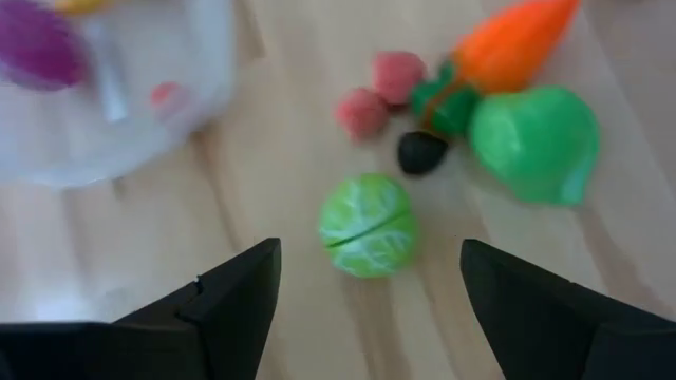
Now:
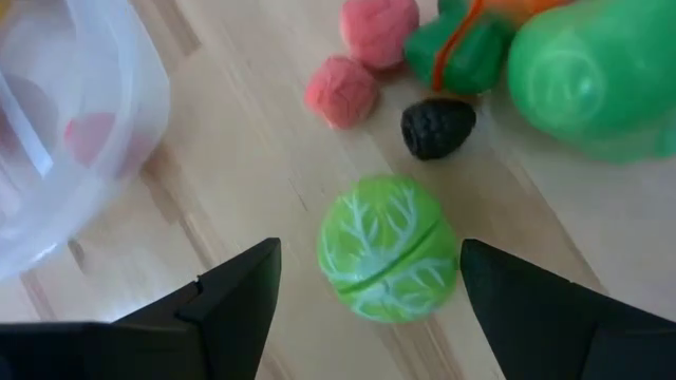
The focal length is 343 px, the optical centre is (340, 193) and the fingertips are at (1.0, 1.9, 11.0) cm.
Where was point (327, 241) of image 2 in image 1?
[332, 208]
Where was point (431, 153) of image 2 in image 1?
[412, 168]
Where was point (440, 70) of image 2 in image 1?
[430, 114]
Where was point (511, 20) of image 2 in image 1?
[478, 92]
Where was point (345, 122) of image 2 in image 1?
[359, 135]
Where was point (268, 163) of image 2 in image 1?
[295, 152]
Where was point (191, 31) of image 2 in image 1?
[260, 42]
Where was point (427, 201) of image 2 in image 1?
[404, 197]
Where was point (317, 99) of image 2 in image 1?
[342, 115]
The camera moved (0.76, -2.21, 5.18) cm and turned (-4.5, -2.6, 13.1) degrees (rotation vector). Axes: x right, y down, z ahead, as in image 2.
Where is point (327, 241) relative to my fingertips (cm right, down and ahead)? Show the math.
Same point in image 1: (332, 208)
Lens distortion: small
With the camera's turn undone = (332, 208) rotated by (4.5, 2.6, -13.1) degrees = (348, 181)
Parallax in y = 181 − 241 = -60 px
Pixels from centre = 181 − 193 = -12 px
Depth = (focal length × move down − pixels from centre × move ahead) ÷ parallax = (343 × (-2.21) − (-12) × 5.18) ÷ (-60) = (-758.03 − (-62.16)) ÷ (-60) = -695.87 ÷ (-60) = 11.6 cm
Right of the camera = (x − centre x) × depth ÷ focal length = (327 − 340) × 11.6 ÷ 343 = -0.4 cm
Down from the camera = (y − centre y) × depth ÷ focal length = (241 − 193) × 11.6 ÷ 343 = 1.6 cm
Offset = (right, down, depth) − fingertips = (-0.4, 1.6, 11.6) − (1.0, 1.9, 11.0) = (-1.4, -0.3, 0.6) cm
Between the fingers? maybe
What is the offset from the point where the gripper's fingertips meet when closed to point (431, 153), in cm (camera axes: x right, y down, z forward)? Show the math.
Same point in image 1: (412, 168)
Lens distortion: small
With the camera's turn undone = (412, 168) rotated by (4.5, 2.6, -13.1) degrees = (418, 123)
Parallax in y = 123 − 153 = -30 px
Pixels from centre = 123 − 193 = -70 px
Depth = (focal length × move down − pixels from centre × move ahead) ÷ parallax = (343 × (-2.21) − (-70) × 5.18) ÷ (-30) = (-758.03 − (-362.6)) ÷ (-30) = -395.43 ÷ (-30) = 13.2 cm
Right of the camera = (x − centre x) × depth ÷ focal length = (431 − 340) × 13.2 ÷ 343 = 3.5 cm
Down from the camera = (y − centre y) × depth ÷ focal length = (153 − 193) × 13.2 ÷ 343 = -1.5 cm
Offset = (right, down, depth) − fingertips = (3.5, -1.5, 13.2) − (1.0, 1.9, 11.0) = (2.5, -3.4, 2.2) cm
Between the fingers? no
